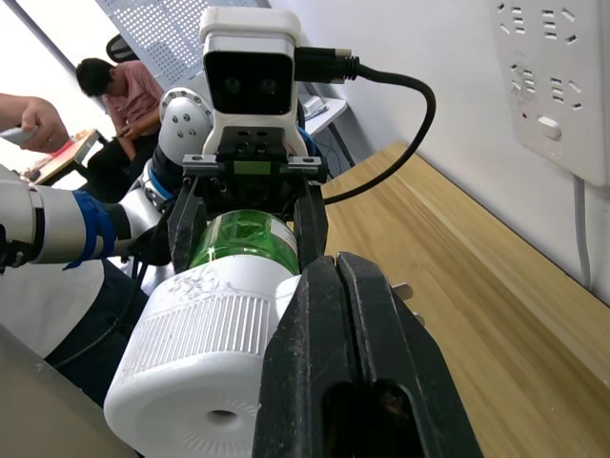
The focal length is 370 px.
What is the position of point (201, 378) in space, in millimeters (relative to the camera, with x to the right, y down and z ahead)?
(-24, 35, 87)

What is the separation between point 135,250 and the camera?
0.37 meters

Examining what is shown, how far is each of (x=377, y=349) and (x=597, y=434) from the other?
357 millimetres

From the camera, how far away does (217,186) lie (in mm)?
199

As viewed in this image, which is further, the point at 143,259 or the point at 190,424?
the point at 143,259

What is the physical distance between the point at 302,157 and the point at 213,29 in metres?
0.08

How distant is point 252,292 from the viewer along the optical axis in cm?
10.5

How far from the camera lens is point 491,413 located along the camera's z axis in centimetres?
34.1

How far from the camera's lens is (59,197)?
0.32m

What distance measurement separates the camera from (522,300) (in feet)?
1.31

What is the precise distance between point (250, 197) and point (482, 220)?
40.2cm

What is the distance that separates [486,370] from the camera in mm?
368

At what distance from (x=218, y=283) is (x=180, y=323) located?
16 millimetres

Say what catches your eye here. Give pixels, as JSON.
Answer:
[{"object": "person", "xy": [119, 91]}]

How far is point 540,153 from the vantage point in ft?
0.97

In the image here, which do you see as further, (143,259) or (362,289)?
(143,259)

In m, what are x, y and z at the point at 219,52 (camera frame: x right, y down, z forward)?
(-0.036, -0.077, 0.159)

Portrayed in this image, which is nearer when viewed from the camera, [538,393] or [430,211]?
[538,393]
